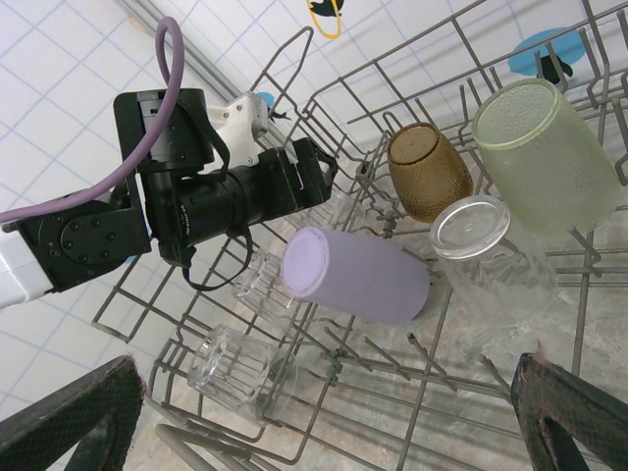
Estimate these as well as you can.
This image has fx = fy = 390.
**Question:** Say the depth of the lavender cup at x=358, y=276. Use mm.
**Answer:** 320 mm

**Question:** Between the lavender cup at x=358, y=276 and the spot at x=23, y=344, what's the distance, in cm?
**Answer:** 60.5 cm

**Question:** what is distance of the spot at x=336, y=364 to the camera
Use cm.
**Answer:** 42.1 cm

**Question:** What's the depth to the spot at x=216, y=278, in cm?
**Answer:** 80.7 cm

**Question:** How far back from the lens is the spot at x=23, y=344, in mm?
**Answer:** 612 mm

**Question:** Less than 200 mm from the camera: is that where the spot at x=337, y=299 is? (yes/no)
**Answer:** no

